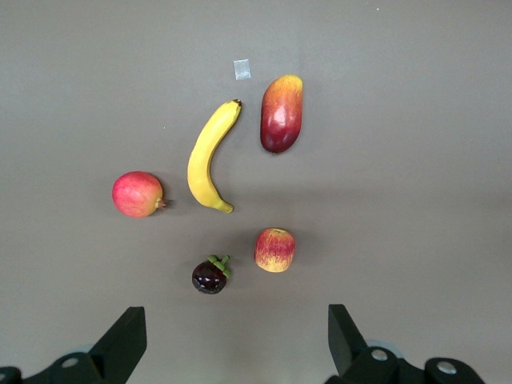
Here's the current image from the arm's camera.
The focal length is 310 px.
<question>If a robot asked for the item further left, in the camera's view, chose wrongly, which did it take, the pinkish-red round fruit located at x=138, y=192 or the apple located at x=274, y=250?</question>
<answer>the apple</answer>
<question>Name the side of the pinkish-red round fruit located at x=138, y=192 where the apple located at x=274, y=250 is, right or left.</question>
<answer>right</answer>
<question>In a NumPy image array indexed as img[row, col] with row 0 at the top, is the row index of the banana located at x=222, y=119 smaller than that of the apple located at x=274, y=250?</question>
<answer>yes</answer>
